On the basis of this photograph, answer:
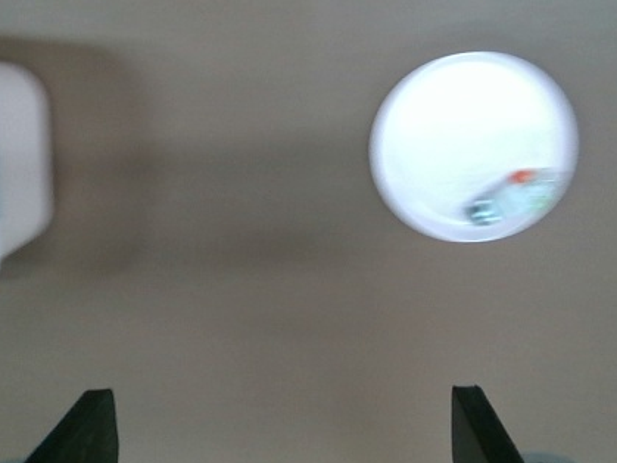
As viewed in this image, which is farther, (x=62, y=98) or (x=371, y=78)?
(x=62, y=98)

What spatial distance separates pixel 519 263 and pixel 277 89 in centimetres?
30.4

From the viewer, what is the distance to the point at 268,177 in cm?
59.6

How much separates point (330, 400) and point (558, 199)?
13.01 inches

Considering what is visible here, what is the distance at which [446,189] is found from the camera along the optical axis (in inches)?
22.27

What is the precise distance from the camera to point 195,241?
0.628 meters

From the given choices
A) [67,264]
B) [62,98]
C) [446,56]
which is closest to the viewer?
[446,56]

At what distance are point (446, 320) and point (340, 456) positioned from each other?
20.9 cm

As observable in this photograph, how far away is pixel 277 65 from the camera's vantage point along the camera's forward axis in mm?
562

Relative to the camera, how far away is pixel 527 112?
534 mm

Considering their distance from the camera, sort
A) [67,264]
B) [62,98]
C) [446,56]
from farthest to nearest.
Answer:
1. [67,264]
2. [62,98]
3. [446,56]

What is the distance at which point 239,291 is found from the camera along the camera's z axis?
0.637 metres

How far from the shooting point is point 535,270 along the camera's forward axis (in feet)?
1.911

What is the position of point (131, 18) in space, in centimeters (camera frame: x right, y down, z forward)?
(-18.0, -21.7, 56.9)

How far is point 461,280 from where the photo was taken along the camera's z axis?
0.597 meters

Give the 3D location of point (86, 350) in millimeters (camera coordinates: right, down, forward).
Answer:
(-262, 139, 687)

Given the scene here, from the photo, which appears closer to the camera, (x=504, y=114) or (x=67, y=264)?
(x=504, y=114)

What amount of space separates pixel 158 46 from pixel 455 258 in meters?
0.376

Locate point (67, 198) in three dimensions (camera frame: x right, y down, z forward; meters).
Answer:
(-0.268, -0.037, 0.636)

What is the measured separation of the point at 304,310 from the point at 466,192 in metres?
0.215

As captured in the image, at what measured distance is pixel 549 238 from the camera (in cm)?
57.1

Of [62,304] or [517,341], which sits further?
[62,304]

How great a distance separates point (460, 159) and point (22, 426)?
2.041 feet
